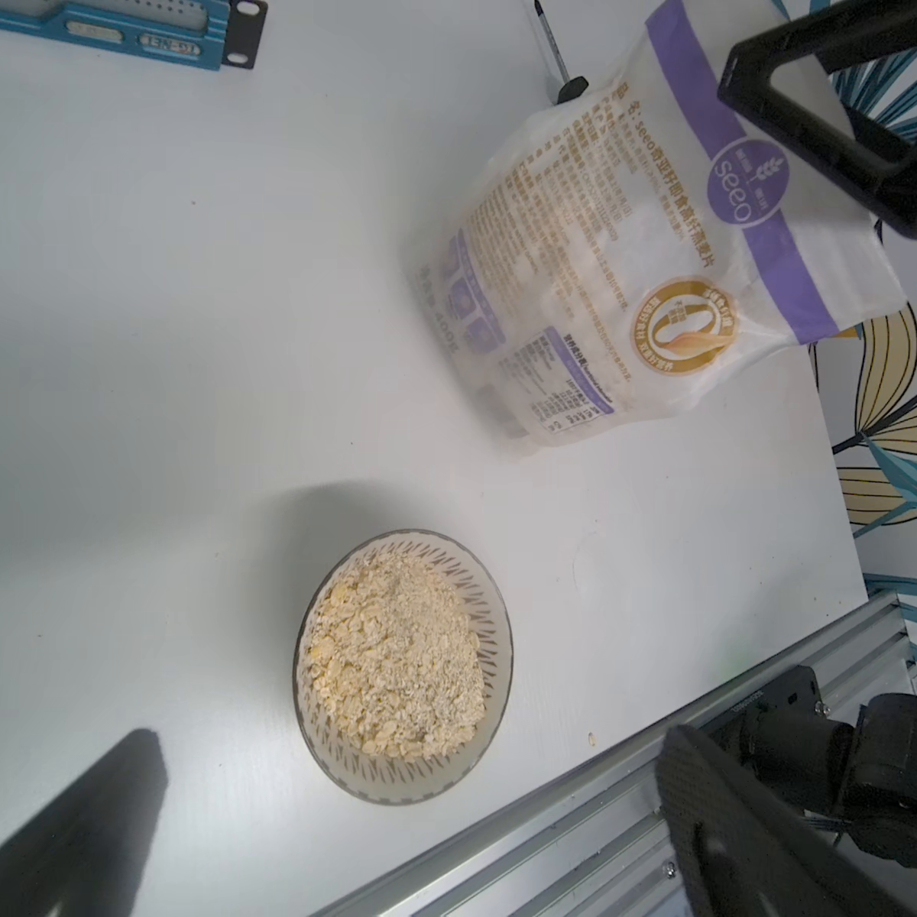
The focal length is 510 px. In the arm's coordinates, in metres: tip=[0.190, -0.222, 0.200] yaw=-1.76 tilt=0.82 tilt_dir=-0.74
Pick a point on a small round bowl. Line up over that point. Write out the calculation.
Small round bowl: pixel (392, 781)
Where the gripper would land: (220, 636)
Gap right in the image ~ 0.070 m
Gap up in the image ~ -0.059 m
Image right, in the arm's axes = (cos(yaw), sin(yaw)) = (cos(-1.76), sin(-1.76)) = (-0.188, -0.982)
Image up, in the arm's axes = (-sin(yaw), cos(yaw)) = (0.982, -0.188)
Move = gap right * image right + gap up * image up = 0.070 * (-0.188, -0.982) + (-0.059) * (0.982, -0.188) = (-0.071, -0.058) m
Target = tip + move = (0.190, -0.222) + (-0.071, -0.058) = (0.119, -0.280) m
Length of the move = sqrt((-0.071)**2 + (-0.058)**2) = 0.092 m
Already lined up (within 0.02 m)? 0.092 >= 0.02, so no
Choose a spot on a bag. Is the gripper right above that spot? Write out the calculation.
Bag: pixel (647, 250)
Where the gripper would land: (220, 636)
Gap right in the image ~ 0.144 m
Gap up in the image ~ 0.161 m
Image right, in the arm's axes = (cos(yaw), sin(yaw)) = (cos(-1.76), sin(-1.76)) = (-0.188, -0.982)
Image up, in the arm's axes = (-sin(yaw), cos(yaw)) = (0.982, -0.188)
Move = gap right * image right + gap up * image up = 0.144 * (-0.188, -0.982) + 0.161 * (0.982, -0.188) = (0.131, -0.172) m
Target = tip + move = (0.190, -0.222) + (0.131, -0.172) = (0.321, -0.394) m
Length of the move = sqrt(0.131**2 + (-0.172)**2) = 0.216 m
Lined up (within 0.02 m)? 0.216 >= 0.02, so no
